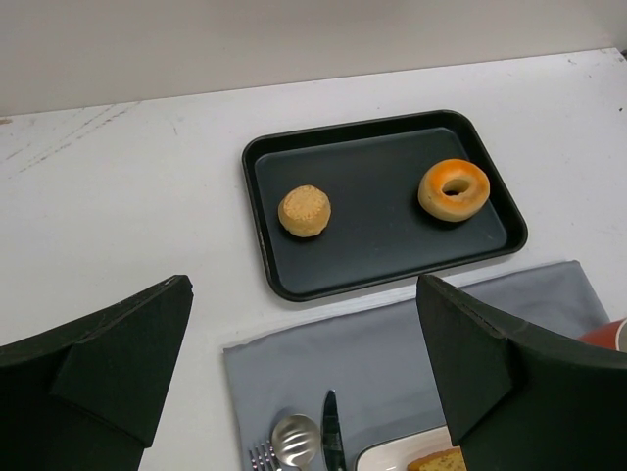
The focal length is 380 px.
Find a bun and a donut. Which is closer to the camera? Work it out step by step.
Bun: pixel (305, 210), depth ≈ 46.3 cm
Donut: pixel (453, 189), depth ≈ 51.6 cm
Depths: 46.3 < 51.6
Closer: bun
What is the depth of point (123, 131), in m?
0.55
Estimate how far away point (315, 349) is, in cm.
42.7
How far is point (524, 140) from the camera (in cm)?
58.8
